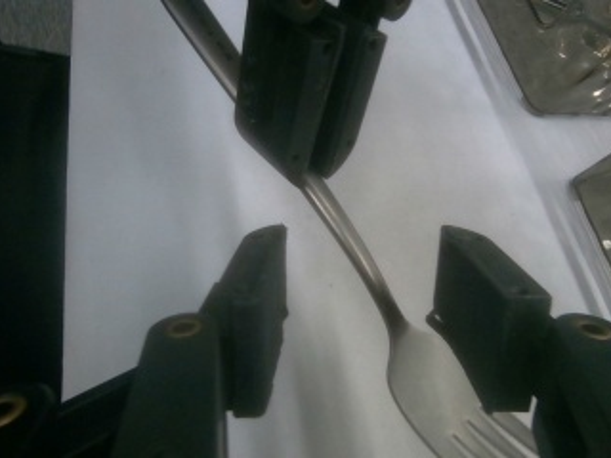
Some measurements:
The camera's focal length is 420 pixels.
**Question:** Looking at this photo, what's the depth of the fork at column 417, row 367? Tell me briefly.
**Answer:** About 8.8 centimetres from the camera.

**Question:** Between point column 27, row 327 and the fork at column 417, row 367, how far is it? Tell me briefly.
**Answer:** Roughly 13.2 centimetres in a straight line.

**Question:** In three-dimensional space, how far apart are point column 191, row 371 and point column 377, row 231? Tell me briefly.
**Answer:** Estimated: 13.5 centimetres.

